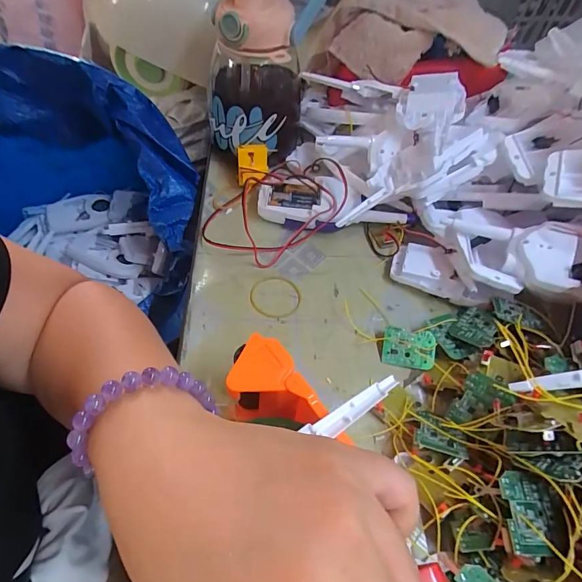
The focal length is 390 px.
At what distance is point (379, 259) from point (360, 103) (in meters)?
0.228

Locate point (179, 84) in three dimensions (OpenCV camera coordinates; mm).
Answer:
(-187, -343, 648)

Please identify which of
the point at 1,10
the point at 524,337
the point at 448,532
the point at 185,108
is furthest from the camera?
the point at 1,10

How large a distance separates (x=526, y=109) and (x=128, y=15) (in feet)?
2.138

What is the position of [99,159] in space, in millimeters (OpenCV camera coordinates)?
(-303, -207, 599)

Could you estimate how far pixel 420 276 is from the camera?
1.250 ft

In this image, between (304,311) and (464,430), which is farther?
(304,311)

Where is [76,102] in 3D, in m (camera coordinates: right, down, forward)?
(-0.253, -0.222, 0.447)

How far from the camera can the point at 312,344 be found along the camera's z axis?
347 millimetres

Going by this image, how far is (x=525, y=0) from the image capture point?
3.246 ft

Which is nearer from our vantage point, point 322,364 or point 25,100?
point 322,364

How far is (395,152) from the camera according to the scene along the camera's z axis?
1.364 feet

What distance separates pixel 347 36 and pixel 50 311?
46.2 centimetres

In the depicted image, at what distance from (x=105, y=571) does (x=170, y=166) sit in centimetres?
40.9

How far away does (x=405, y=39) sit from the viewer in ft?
1.507

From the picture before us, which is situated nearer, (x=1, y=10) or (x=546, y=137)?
(x=546, y=137)

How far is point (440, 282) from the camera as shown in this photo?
0.375 metres

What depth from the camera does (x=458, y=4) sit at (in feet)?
1.572

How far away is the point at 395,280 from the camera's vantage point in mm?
394

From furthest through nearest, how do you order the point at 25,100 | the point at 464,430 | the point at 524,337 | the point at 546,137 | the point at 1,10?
the point at 1,10
the point at 25,100
the point at 546,137
the point at 524,337
the point at 464,430

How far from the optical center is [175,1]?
0.543 meters

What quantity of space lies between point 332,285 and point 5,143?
0.489 meters

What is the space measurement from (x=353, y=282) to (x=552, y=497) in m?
0.224
